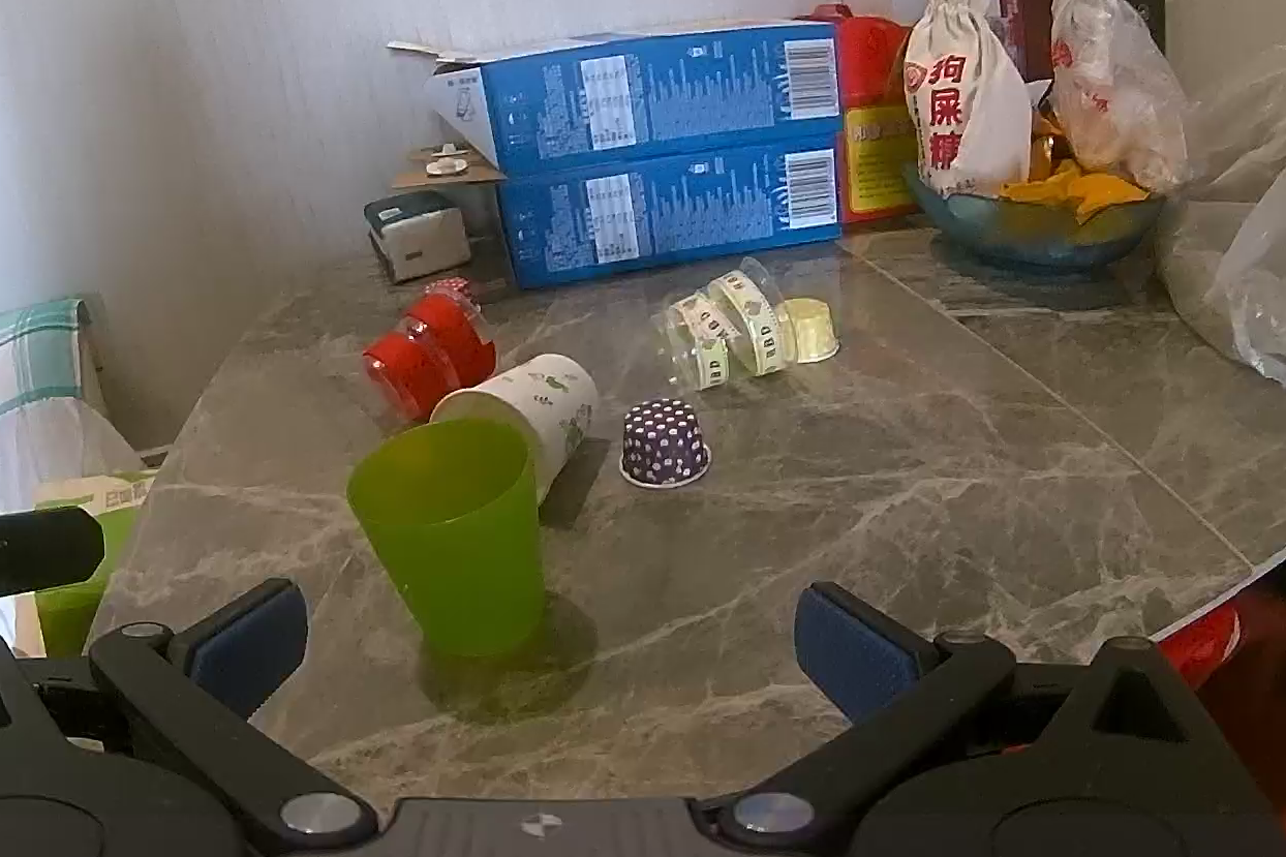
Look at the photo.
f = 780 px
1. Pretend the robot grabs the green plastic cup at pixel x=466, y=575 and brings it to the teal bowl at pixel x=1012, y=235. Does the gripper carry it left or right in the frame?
Right.
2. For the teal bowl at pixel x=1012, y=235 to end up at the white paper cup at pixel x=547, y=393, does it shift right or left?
Left.
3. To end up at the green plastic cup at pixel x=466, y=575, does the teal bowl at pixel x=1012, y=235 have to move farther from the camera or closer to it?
Closer.
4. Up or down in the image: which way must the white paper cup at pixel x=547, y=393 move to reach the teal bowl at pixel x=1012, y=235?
Up.
